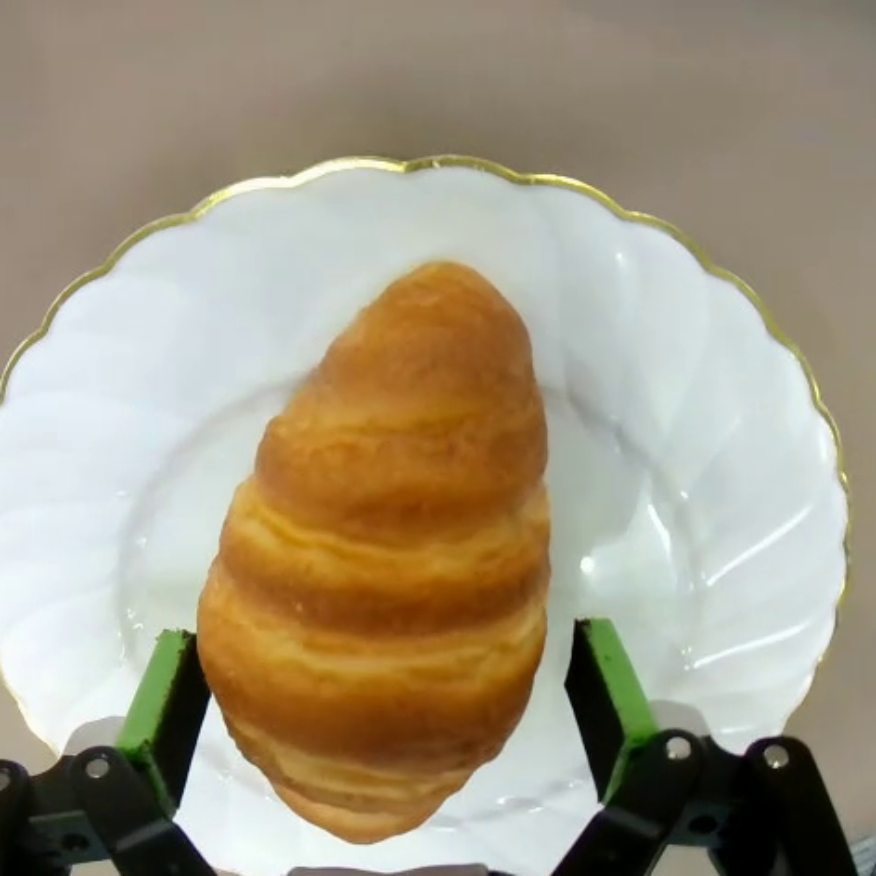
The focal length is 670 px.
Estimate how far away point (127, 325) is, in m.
0.124
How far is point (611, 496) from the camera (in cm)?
13.6
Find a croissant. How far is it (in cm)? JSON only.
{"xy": [377, 589], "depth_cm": 10.6}
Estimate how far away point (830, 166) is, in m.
0.108
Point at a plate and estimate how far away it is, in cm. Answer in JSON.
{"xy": [698, 487], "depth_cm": 13.1}
